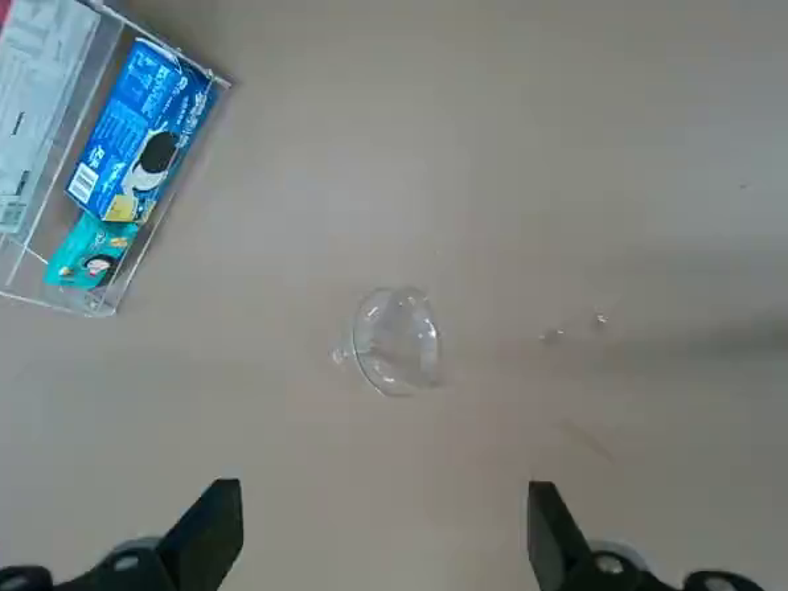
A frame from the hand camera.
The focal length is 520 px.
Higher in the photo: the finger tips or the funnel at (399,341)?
the funnel at (399,341)
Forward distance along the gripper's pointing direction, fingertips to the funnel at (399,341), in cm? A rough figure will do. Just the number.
41
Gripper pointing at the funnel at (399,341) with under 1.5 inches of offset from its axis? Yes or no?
yes
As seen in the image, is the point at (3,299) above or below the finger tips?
above
